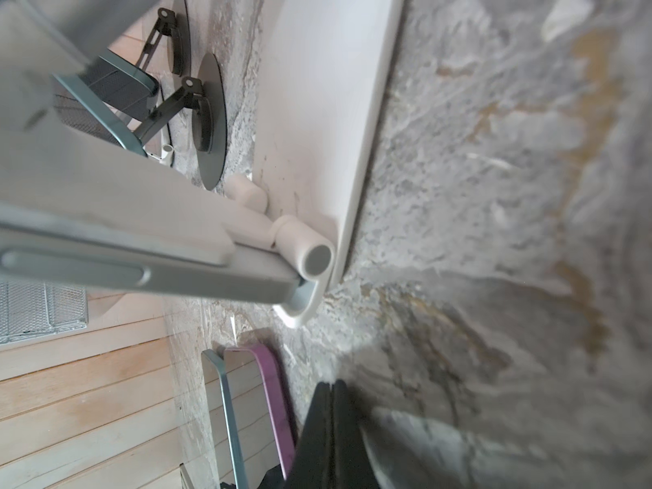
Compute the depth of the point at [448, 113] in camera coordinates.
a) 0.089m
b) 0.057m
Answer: b
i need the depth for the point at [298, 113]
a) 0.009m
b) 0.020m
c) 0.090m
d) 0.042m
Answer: c
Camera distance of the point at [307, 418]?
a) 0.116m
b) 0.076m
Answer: b
